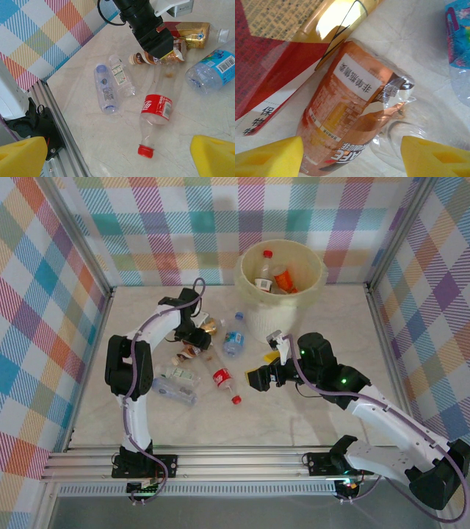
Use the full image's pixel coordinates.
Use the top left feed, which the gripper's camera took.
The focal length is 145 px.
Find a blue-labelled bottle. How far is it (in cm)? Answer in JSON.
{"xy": [213, 70], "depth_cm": 28.3}
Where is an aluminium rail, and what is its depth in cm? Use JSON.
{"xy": [66, 133], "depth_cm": 45.4}
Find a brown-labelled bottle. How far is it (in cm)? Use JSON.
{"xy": [147, 58], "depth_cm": 41.4}
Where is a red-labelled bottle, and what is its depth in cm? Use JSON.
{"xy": [156, 109], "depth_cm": 30.1}
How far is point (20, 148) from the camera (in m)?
0.073
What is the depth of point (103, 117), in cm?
42.2
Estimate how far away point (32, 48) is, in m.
0.615
